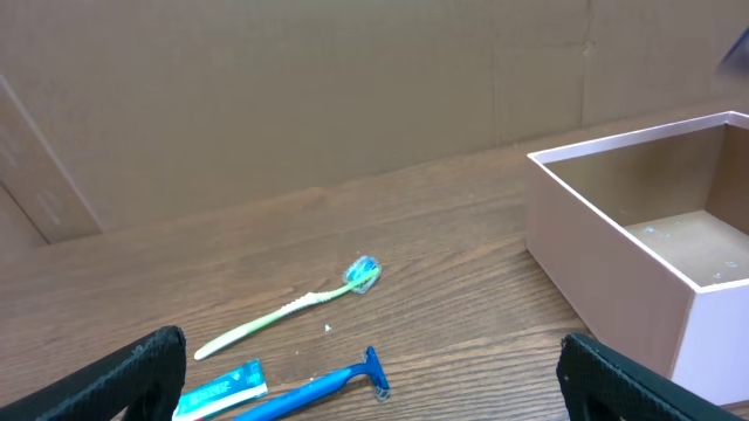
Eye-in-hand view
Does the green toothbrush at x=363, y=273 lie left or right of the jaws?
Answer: I'd say left.
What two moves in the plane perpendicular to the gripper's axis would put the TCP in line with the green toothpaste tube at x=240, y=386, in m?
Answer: It's 0.106 m left and 0.182 m down in the gripper's frame.
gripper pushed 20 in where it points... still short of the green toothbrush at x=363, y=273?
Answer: no
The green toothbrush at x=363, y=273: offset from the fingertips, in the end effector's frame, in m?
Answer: The TCP reaches the green toothbrush at x=363, y=273 after a tool-frame translation of 0.013 m left, 0.154 m down and 0.249 m forward.
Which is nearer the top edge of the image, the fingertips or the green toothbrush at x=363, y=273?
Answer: The green toothbrush at x=363, y=273 is closer to the top edge than the fingertips.
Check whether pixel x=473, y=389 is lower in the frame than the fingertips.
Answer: Yes.
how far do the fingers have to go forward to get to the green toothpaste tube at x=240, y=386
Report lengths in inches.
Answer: Approx. 5.3 in.
